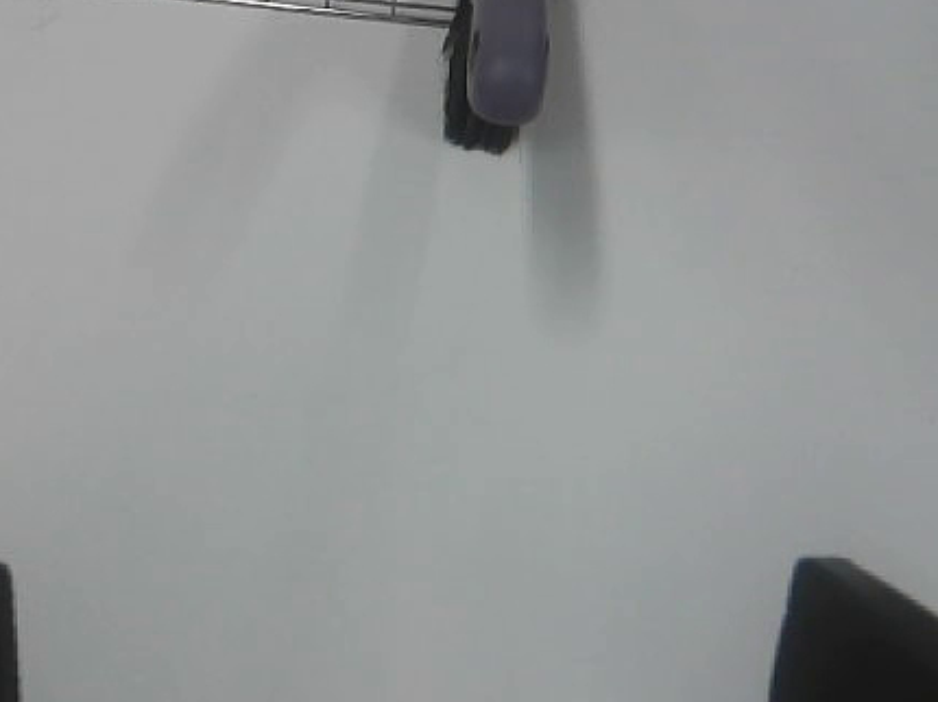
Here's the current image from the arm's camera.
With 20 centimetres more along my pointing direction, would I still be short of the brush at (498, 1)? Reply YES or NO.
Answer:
YES.
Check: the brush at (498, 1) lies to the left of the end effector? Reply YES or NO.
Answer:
NO.
